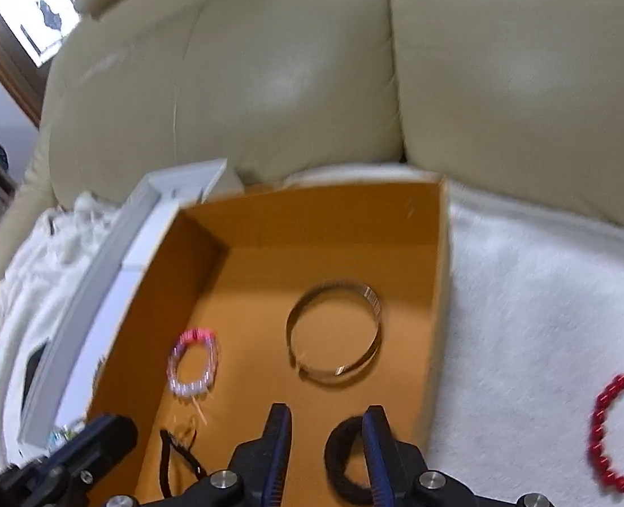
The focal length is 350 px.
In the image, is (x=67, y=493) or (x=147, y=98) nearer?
(x=67, y=493)

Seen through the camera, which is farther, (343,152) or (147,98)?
(147,98)

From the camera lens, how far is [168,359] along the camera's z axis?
24.4 cm

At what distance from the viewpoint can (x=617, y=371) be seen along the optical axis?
13.6 cm

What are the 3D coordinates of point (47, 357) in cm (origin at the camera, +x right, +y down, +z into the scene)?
(-27.7, 9.0, 27.3)

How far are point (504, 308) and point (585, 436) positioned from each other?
94 mm

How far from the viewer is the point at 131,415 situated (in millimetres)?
206

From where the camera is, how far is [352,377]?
0.189m

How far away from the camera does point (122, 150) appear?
0.432 metres

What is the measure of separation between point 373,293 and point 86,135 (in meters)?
0.554

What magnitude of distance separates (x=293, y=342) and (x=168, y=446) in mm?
109

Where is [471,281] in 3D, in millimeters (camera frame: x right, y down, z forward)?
(104, 15, 210)

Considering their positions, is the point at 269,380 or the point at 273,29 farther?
the point at 273,29

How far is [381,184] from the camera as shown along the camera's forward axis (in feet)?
0.635

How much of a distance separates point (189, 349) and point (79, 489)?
0.540ft

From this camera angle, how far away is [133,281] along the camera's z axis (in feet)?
1.088

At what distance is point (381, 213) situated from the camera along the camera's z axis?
21.3cm
